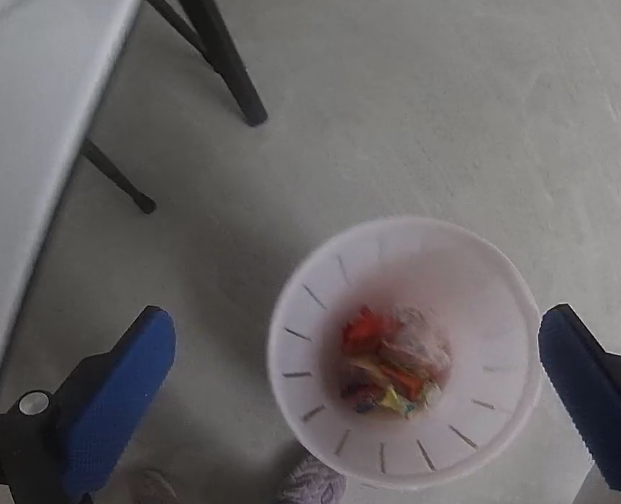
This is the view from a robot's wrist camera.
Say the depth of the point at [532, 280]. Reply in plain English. Around 87.8cm.
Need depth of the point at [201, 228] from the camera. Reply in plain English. Depth: 97.4cm.
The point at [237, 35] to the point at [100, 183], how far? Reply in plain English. Approximately 54.5cm.
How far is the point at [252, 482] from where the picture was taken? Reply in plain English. I'd say 83.1cm.
